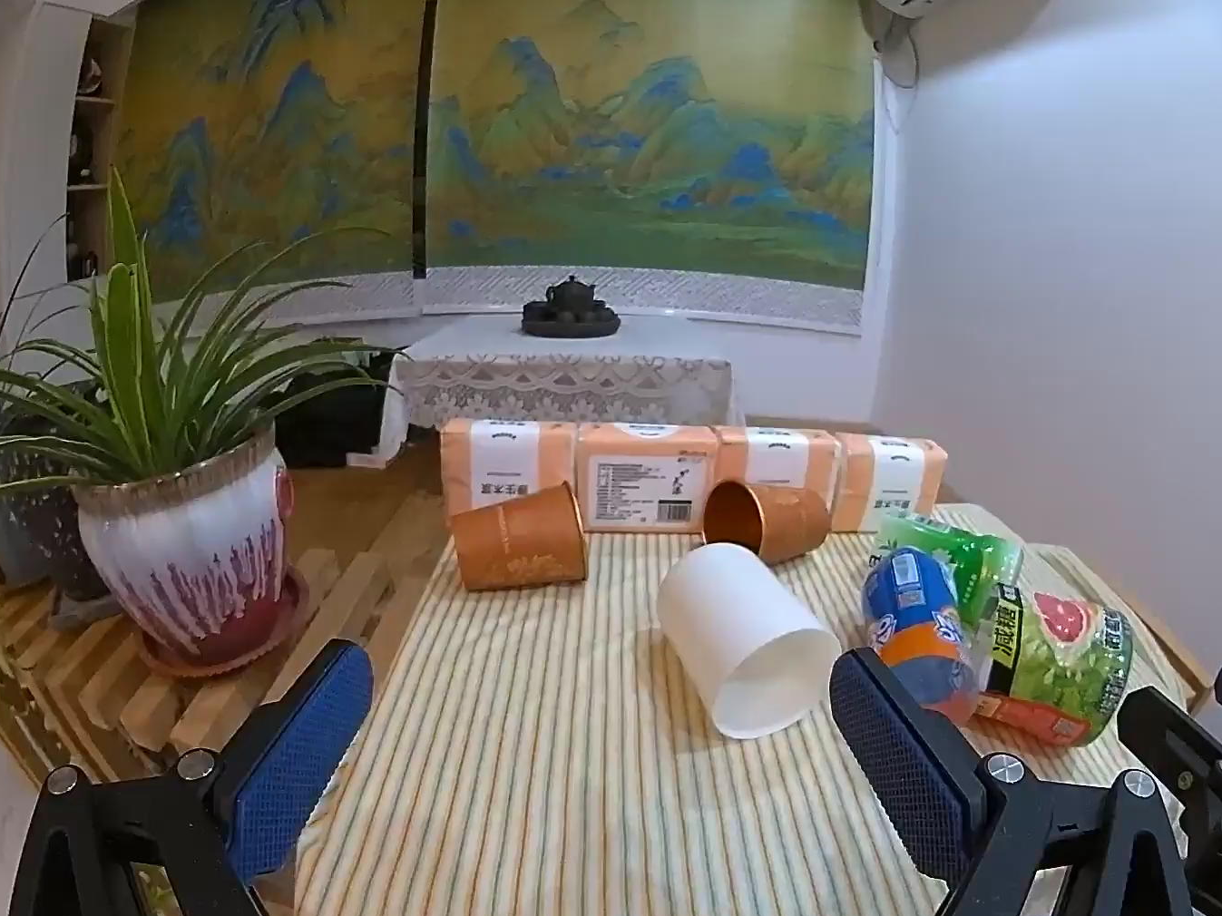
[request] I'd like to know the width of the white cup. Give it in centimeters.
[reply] 6.7 centimeters
